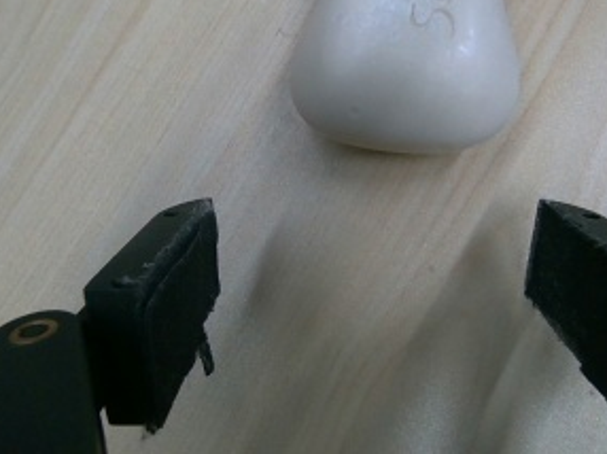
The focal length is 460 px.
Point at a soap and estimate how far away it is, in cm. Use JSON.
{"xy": [408, 45], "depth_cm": 9.4}
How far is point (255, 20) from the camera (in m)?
0.134
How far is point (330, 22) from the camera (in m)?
0.099
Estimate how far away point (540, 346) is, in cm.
11.3
